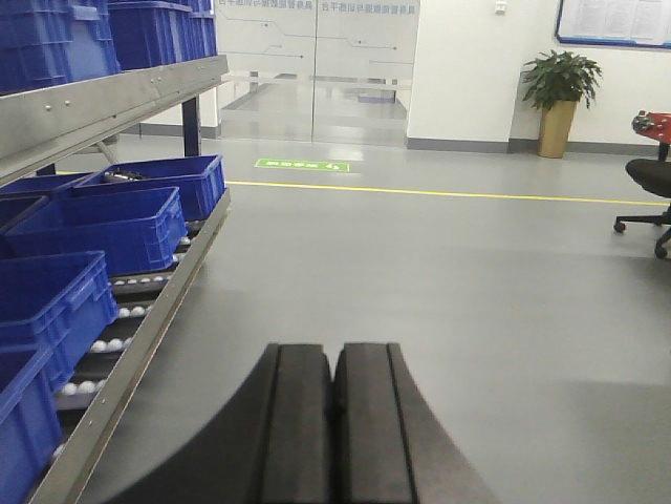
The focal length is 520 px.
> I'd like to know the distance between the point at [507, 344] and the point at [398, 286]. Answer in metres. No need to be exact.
They're about 0.54 metres apart.
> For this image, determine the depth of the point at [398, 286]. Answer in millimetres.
Depth: 2242 millimetres.
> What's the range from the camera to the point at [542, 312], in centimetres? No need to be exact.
208 centimetres.
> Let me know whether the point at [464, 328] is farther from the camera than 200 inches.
No
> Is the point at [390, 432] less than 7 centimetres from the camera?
No
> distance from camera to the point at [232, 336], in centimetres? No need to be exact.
The depth is 182 centimetres.
